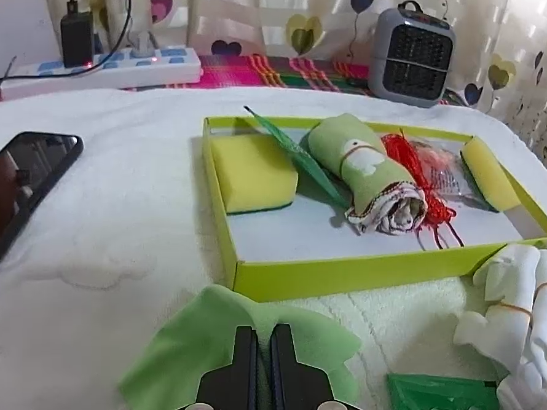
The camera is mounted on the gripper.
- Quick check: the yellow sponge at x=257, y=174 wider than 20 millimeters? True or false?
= True
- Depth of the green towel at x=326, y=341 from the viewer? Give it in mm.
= 125
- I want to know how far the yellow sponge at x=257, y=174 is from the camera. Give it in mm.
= 239
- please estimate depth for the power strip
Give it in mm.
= 415
